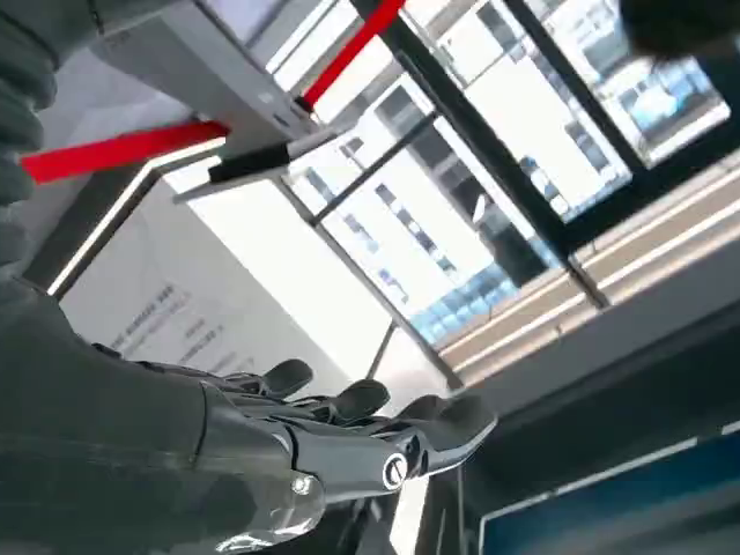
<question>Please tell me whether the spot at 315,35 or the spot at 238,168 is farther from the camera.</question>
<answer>spot at 315,35</answer>
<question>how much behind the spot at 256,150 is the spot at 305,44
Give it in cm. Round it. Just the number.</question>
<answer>206</answer>
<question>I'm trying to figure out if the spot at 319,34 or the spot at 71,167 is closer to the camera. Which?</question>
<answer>spot at 71,167</answer>
